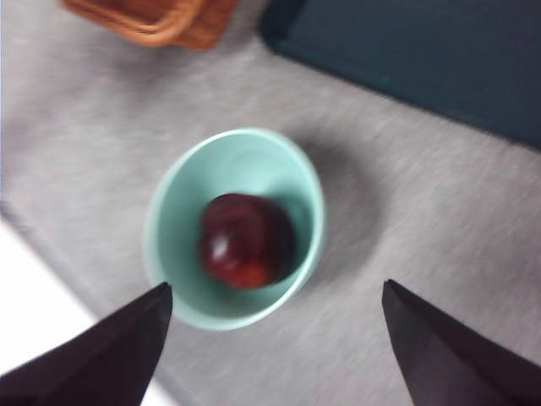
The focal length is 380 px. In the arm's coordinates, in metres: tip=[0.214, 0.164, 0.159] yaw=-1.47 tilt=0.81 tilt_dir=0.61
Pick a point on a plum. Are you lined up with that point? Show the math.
Plum: pixel (247, 243)
Where the gripper would land if lowered vertically: (374, 311)
Gap right in the image ≈ -0.059 m
Gap up in the image ≈ 0.036 m
Image right, in the arm's axes = (cos(yaw), sin(yaw)) = (cos(-1.47), sin(-1.47)) = (0.101, -0.995)
Image up, in the arm's axes = (-sin(yaw), cos(yaw)) = (0.995, 0.101)
Move = gap right * image right + gap up * image up = -0.059 * (0.101, -0.995) + 0.036 * (0.995, 0.101) = (0.030, 0.062) m
New position = tip + move = (0.214, 0.164) + (0.030, 0.062) = (0.244, 0.226) m
Length of the move = sqrt(0.030^2 + 0.062^2) = 0.069 m
Lined up (within 0.02 m)? 0.069 >= 0.02, so no
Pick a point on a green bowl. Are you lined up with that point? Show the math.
Green bowl: pixel (252, 161)
Where the gripper would land if lowered vertically: (374, 311)
Gap right in the image ≈ -0.070 m
Gap up in the image ≈ 0.100 m
Image right, in the arm's axes = (cos(yaw), sin(yaw)) = (cos(-1.47), sin(-1.47)) = (0.101, -0.995)
Image up, in the arm's axes = (-sin(yaw), cos(yaw)) = (0.995, 0.101)
Move = gap right * image right + gap up * image up = -0.070 * (0.101, -0.995) + 0.100 * (0.995, 0.101) = (0.092, 0.080) m
New position = tip + move = (0.214, 0.164) + (0.092, 0.080) = (0.306, 0.244) m
Length of the move = sqrt(0.092^2 + 0.080^2) = 0.122 m
Lined up (within 0.02 m)? 0.122 >= 0.02, so no
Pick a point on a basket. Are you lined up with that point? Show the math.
Basket: pixel (192, 24)
Where the gripper would land if lowered vertically: (374, 311)
Gap right in the image ≈ -0.116 m
Gap up in the image ≈ 0.216 m
Image right, in the arm's axes = (cos(yaw), sin(yaw)) = (cos(-1.47), sin(-1.47)) = (0.101, -0.995)
Image up, in the arm's axes = (-sin(yaw), cos(yaw)) = (0.995, 0.101)
Move = gap right * image right + gap up * image up = -0.116 * (0.101, -0.995) + 0.216 * (0.995, 0.101) = (0.203, 0.137) m
New position = tip + move = (0.214, 0.164) + (0.203, 0.137) = (0.417, 0.301) m
Length of the move = sqrt(0.203^2 + 0.137^2) = 0.245 m
Lined up (within 0.02 m)? 0.245 >= 0.02, so no
